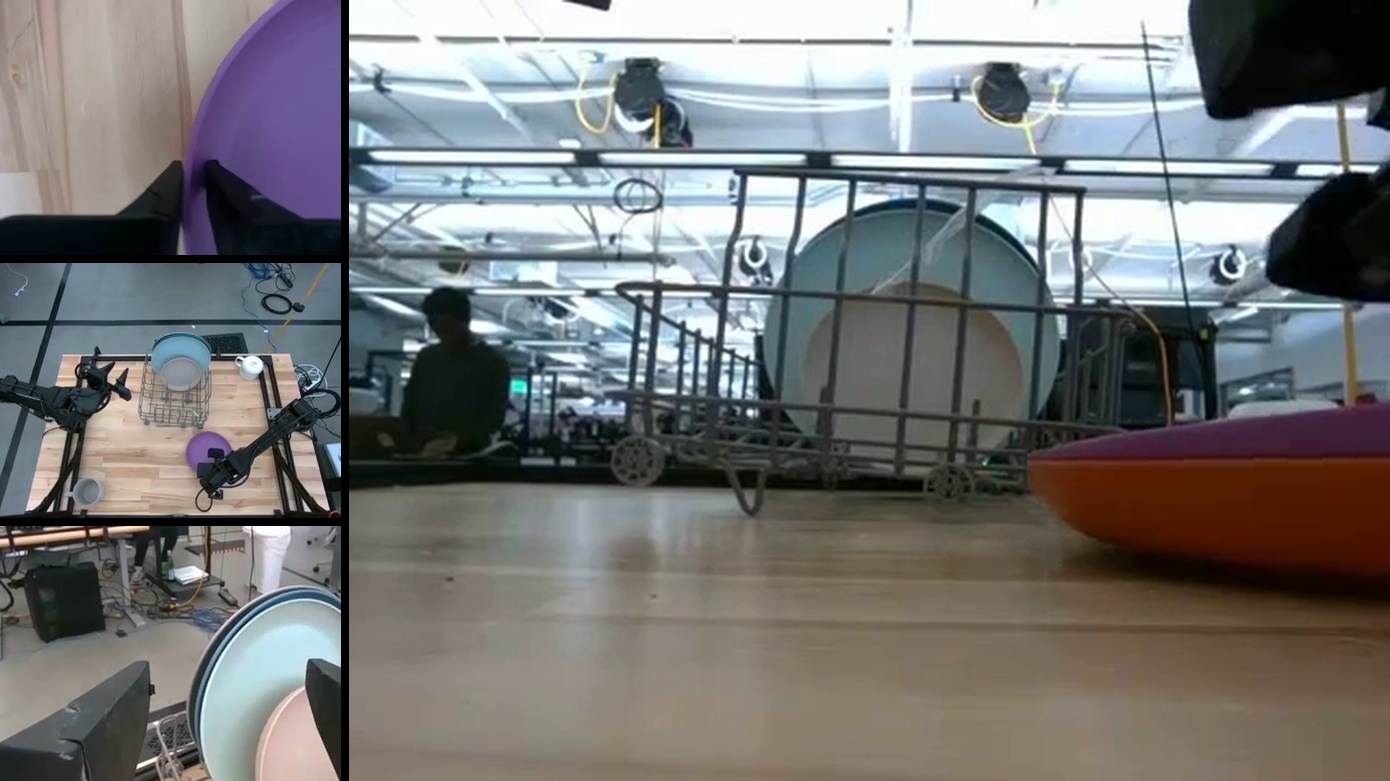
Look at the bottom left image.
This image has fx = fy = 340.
What's the move from fingertips to the racked plates at (268, 679), per gripper axis?
A: left 7.2 cm, down 14.8 cm and forward 25.7 cm B: left 7.2 cm, up 14.8 cm and forward 25.7 cm C: right 7.2 cm, up 14.8 cm and forward 25.7 cm D: right 7.2 cm, down 14.8 cm and forward 25.7 cm

D

